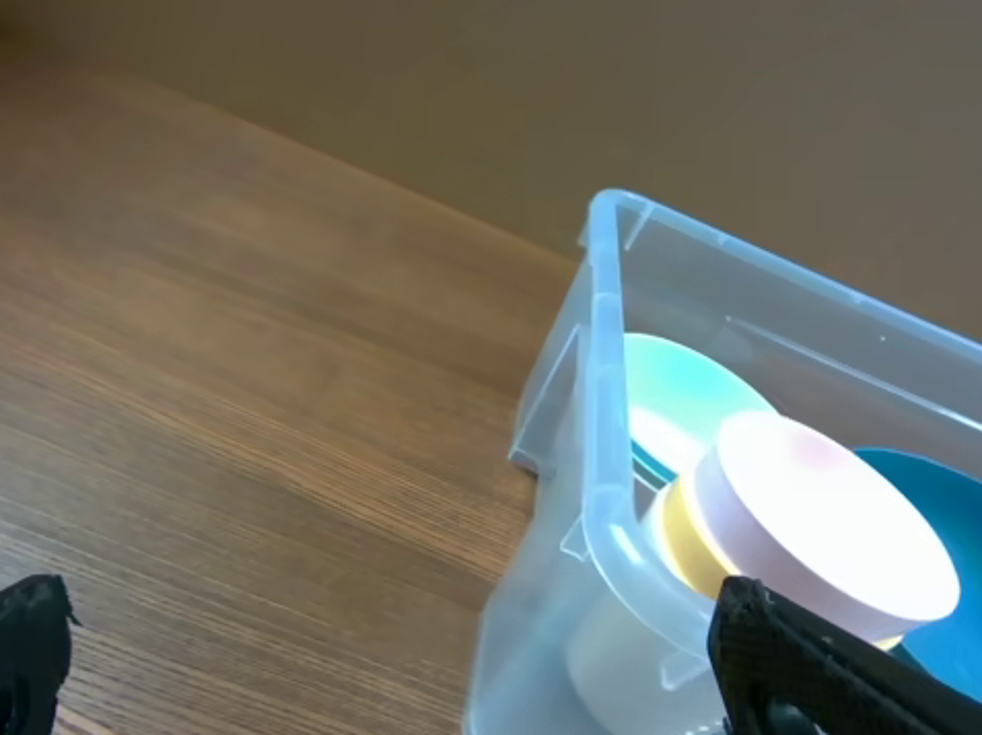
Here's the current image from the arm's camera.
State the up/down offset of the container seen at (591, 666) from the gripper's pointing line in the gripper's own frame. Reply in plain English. To bring the jaws onto the container seen at (591, 666) vertically in the wrist view, the gripper should travel 0.077 m down.
